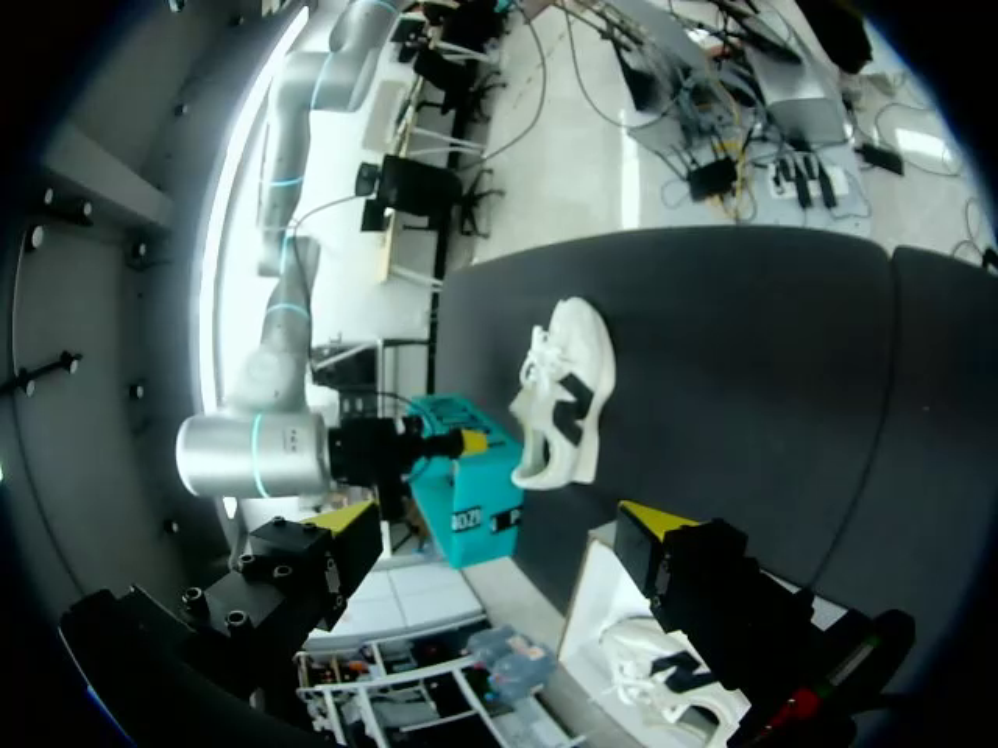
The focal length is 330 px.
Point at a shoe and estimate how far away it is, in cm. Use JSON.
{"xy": [569, 366], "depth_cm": 43.9}
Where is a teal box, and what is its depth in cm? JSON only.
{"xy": [470, 499], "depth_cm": 60.6}
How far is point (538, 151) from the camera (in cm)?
178.1
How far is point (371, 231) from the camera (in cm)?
268.3
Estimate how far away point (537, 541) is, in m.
0.631
